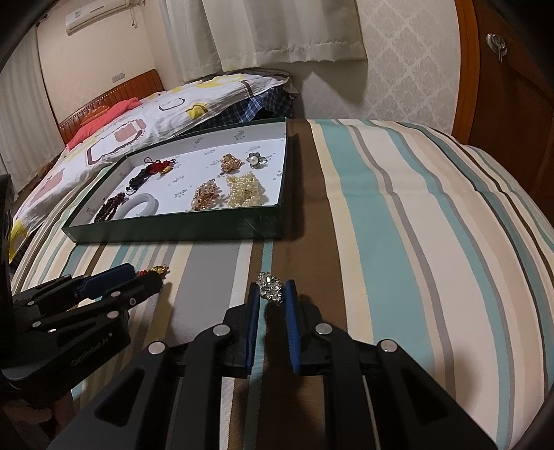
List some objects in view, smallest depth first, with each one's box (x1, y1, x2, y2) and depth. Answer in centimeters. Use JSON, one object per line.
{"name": "green box tray", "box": [62, 119, 292, 244], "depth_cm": 15.8}
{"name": "pearl bracelet", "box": [227, 172, 261, 208], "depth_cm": 20.0}
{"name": "white jade bangle", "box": [112, 193, 159, 220], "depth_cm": 22.9}

